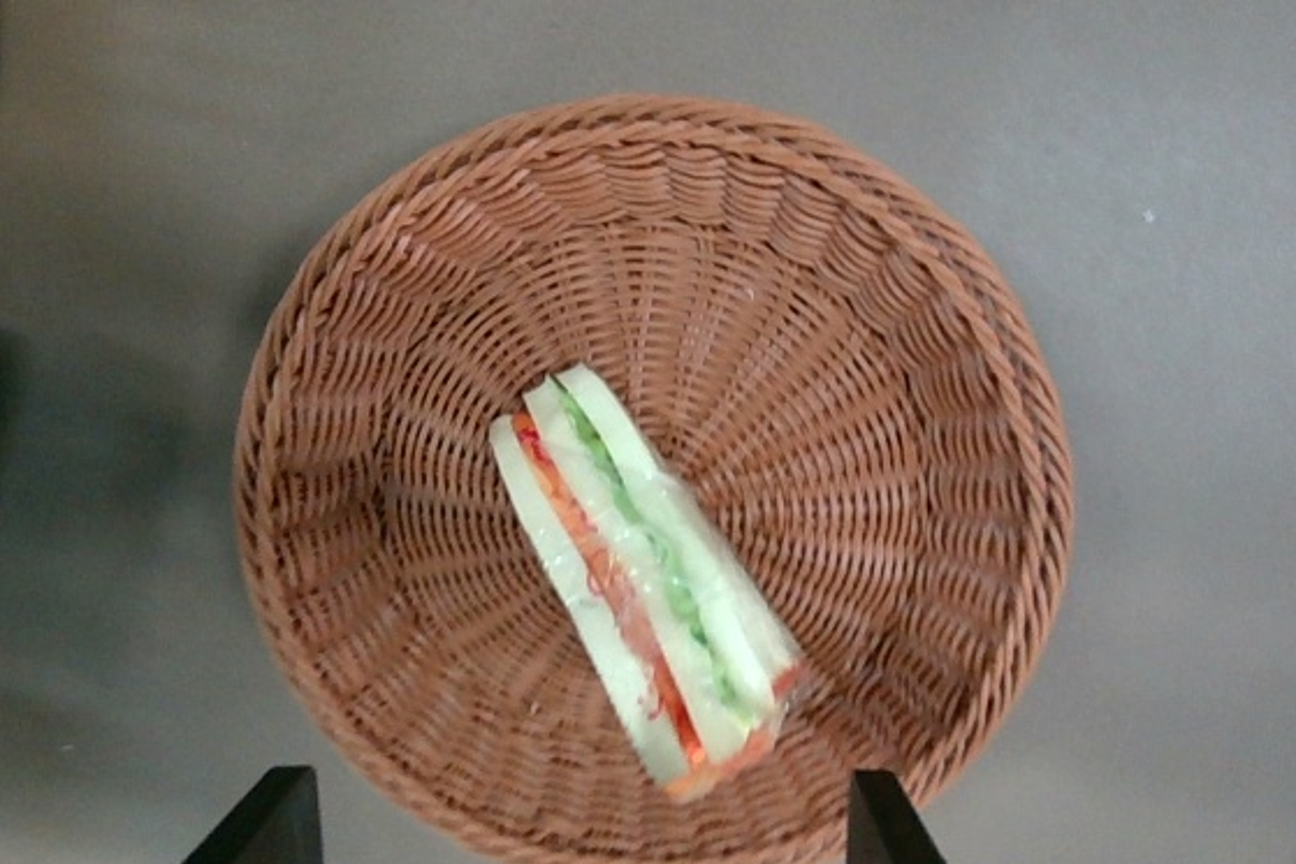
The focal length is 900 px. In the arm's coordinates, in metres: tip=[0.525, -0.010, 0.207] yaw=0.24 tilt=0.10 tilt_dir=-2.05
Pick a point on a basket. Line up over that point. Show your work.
Basket: pixel (807, 337)
Going straight down, the gripper lands at: (642, 570)
Offset right in the image ≈ 0.056 m
Offset up in the image ≈ 0.066 m
Image right, in the arm's axes = (cos(yaw), sin(yaw)) = (cos(0.24), sin(0.24)) = (0.971, 0.238)
Image up, in the arm's axes = (-sin(yaw), cos(yaw)) = (-0.238, 0.971)
Move = offset right * image right + offset up * image up = 0.056 * (0.971, 0.238) + 0.066 * (-0.238, 0.971) = (0.039, 0.077) m
Target = tip + move = (0.525, -0.010) + (0.039, 0.077) = (0.564, 0.067) m
Length of the move = sqrt(0.039^2 + 0.077^2) = 0.086 m
Lined up before moving (within 0.02 m)? 0.086 >= 0.02, so no
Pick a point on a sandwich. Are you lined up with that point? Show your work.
Sandwich: pixel (694, 661)
Going straight down, the gripper lands at: (642, 570)
Offset right in the image ≈ 0.017 m
Offset up in the image ≈ -0.021 m
Image right, in the arm's axes = (cos(yaw), sin(yaw)) = (cos(0.24), sin(0.24)) = (0.971, 0.238)
Image up, in the arm's axes = (-sin(yaw), cos(yaw)) = (-0.238, 0.971)
Move = offset right * image right + offset up * image up = 0.017 * (0.971, 0.238) + (-0.021) * (-0.238, 0.971) = (0.022, -0.016) m
Target = tip + move = (0.525, -0.010) + (0.022, -0.016) = (0.547, -0.026) m
Length of the move = sqrt(0.022^2 + (-0.016)^2) = 0.027 m
Lined up (within 0.02 m)? 0.027 >= 0.02, so no
